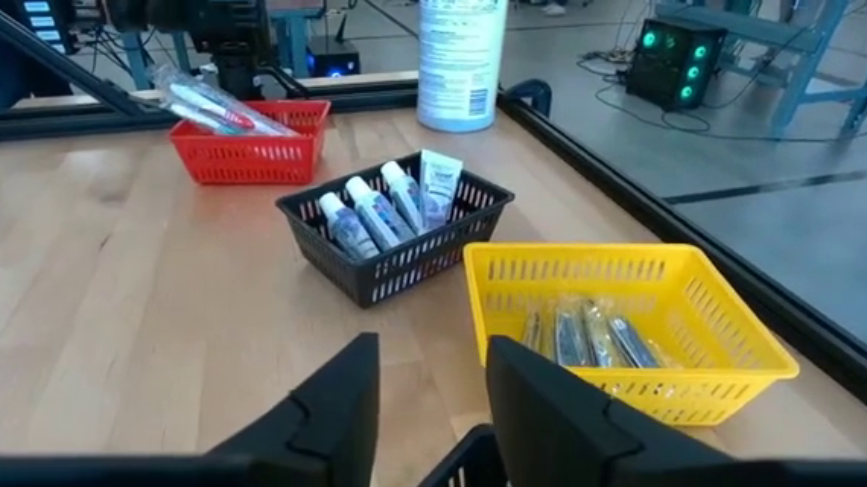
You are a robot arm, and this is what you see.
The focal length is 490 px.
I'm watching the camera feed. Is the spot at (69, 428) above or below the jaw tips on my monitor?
Below.
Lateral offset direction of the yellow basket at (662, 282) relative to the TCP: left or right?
Right.
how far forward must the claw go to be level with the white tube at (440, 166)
0.321 meters.
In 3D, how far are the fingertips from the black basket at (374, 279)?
0.230 meters.
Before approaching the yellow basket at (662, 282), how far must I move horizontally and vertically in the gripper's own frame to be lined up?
0.169 meters to the right / 0.066 meters down.
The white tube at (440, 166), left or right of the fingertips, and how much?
0.029 meters to the right.
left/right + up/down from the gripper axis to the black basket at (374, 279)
0.022 meters to the left / 0.068 meters down.
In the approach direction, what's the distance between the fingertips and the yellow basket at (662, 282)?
0.207 meters.
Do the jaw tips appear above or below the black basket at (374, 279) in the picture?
Below.
